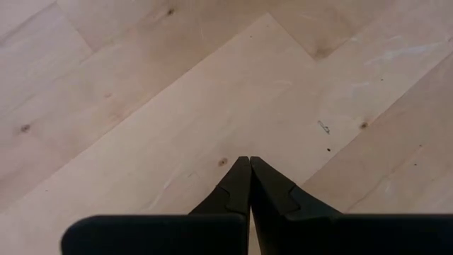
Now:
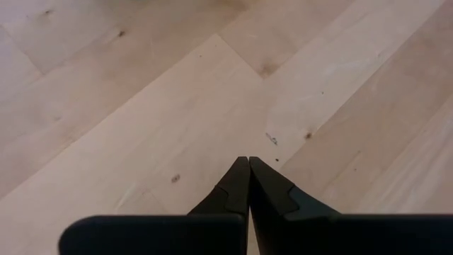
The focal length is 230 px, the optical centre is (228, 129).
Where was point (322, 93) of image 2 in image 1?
[381, 80]
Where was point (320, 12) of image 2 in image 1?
out of view
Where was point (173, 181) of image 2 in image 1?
[219, 165]
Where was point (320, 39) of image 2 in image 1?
[382, 20]
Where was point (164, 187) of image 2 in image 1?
[211, 170]
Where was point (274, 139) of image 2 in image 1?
[326, 128]
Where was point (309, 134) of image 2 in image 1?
[365, 124]
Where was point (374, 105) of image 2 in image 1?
[440, 95]
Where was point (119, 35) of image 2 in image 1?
[168, 14]
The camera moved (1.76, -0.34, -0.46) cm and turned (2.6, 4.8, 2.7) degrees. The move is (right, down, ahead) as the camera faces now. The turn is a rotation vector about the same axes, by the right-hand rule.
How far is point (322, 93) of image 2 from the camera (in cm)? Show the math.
Same point in image 1: (381, 80)
Lens distortion: small
Corrected for the turn = (381, 80) rotated by (-2.6, -4.8, -2.7) degrees = (351, 87)
Shift in x = 351 − 322 = 29 px
Pixels from centre = 351 − 228 = 123 px
Depth = (focal length × move right − pixels from centre × move ahead) / shift = (230 × 1.76 − 123 × (-0.46)) / 29 = (404.8 − (-56.58)) / 29 = 461.38 / 29 = 15.9 cm
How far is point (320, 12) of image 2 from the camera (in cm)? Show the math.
Same point in image 1: out of view, so can't triangulate
Estimated depth ≈ 16.6 cm
